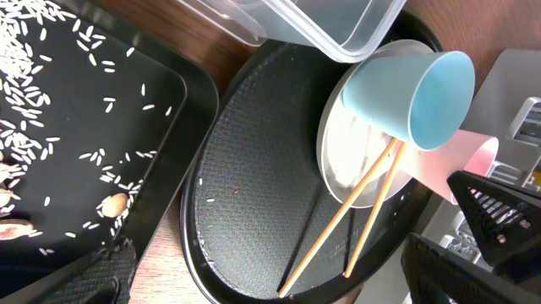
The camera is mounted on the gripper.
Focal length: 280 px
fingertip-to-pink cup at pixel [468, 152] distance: 24.7 cm
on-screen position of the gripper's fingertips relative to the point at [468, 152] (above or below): below
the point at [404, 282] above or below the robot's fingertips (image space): below
